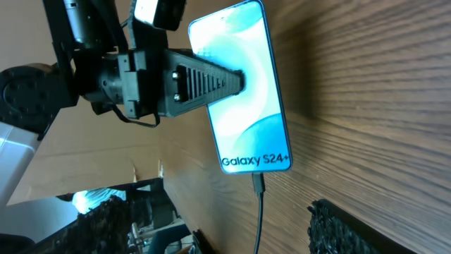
> Distance of the phone at (229,34) from the gripper fingertips?
A: 47 cm B: 23 cm C: 16 cm D: 33 cm
C: 16 cm
